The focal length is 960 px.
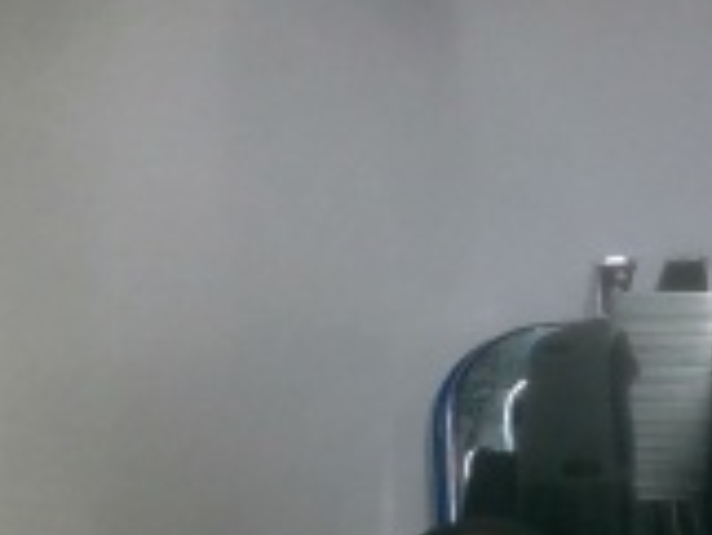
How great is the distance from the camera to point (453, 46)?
0.631 feet

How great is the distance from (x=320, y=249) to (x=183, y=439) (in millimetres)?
39

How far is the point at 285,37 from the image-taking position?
0.650 ft

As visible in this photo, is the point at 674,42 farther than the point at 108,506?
Yes

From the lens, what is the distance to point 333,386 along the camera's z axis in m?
0.158

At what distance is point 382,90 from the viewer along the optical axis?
18.9 cm

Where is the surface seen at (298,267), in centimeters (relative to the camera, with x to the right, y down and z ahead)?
(-0.9, 0.0, 17.1)

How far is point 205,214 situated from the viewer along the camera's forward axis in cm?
17.9

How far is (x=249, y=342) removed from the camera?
0.539 ft

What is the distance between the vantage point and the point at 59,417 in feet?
0.531

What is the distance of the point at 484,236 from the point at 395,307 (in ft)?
0.067

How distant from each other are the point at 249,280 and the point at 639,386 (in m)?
0.092

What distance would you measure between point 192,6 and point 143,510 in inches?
4.01

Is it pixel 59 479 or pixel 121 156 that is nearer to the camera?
pixel 59 479

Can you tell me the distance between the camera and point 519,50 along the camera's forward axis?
19.0 cm

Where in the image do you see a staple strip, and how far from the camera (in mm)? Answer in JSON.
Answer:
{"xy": [669, 395], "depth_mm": 89}

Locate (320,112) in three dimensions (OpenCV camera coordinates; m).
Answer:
(-0.005, -0.028, 0.187)

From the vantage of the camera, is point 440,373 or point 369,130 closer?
point 440,373
